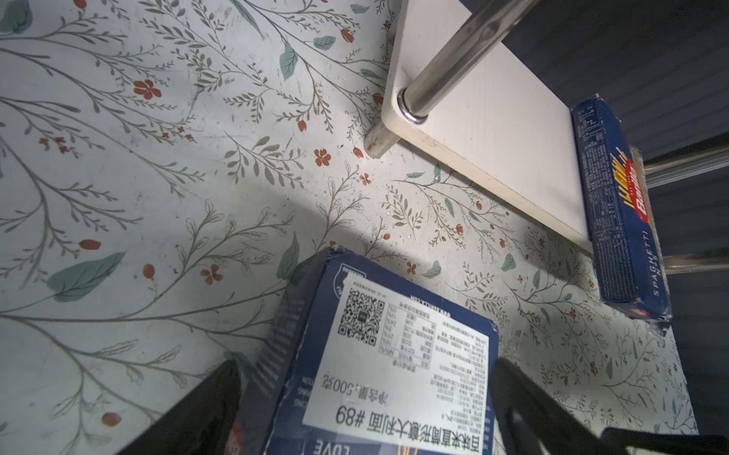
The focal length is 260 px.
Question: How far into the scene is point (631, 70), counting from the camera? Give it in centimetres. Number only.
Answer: 48.5

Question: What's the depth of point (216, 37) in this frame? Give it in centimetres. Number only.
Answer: 20.9

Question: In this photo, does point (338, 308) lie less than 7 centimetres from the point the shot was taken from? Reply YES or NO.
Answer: NO

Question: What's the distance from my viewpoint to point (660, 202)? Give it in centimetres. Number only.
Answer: 67.6

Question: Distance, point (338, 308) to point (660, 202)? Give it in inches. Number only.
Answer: 38.3

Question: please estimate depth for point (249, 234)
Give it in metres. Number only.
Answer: 0.186

